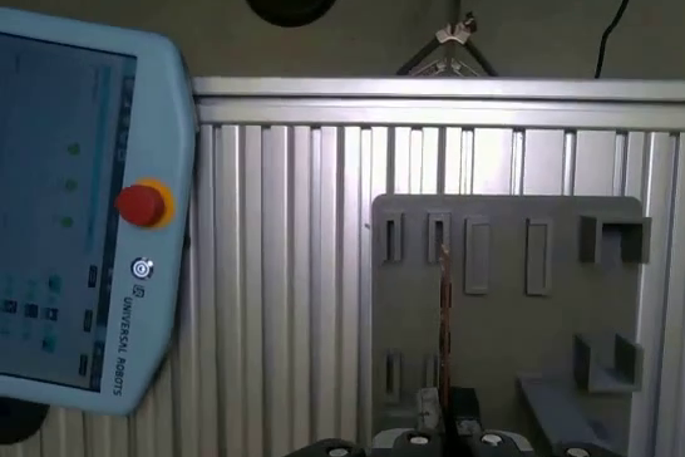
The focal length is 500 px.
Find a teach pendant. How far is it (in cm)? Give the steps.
Pixel: (75, 211)
Edges: (98, 24), (98, 412)
Span in the image = 412 - 24 = 388 px
True span ≈ 29.2 cm
Depth = focal length · true span / span in the image = 500 · 29.2 / 388 = 37.6 cm
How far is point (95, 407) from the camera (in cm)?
38.5
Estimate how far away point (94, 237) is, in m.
0.37
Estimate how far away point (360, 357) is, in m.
0.40
